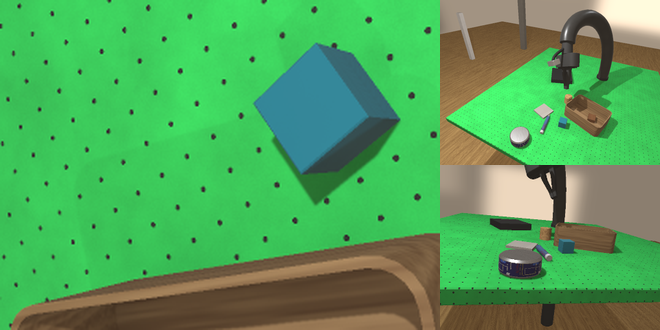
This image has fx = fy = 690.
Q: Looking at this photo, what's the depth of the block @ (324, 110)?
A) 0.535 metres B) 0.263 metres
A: B) 0.263 metres
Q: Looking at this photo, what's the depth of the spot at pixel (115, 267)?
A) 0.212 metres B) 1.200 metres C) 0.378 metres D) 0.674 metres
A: C) 0.378 metres
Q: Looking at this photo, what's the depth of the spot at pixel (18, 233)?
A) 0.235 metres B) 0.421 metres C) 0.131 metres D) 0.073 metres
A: B) 0.421 metres
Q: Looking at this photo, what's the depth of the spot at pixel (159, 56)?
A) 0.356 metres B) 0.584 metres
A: A) 0.356 metres
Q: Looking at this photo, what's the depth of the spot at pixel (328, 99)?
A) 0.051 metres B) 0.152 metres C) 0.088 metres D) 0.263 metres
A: D) 0.263 metres
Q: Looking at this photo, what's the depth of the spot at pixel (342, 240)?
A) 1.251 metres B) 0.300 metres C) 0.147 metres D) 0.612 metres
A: B) 0.300 metres
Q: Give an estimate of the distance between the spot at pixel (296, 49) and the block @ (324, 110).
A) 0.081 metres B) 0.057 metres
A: B) 0.057 metres
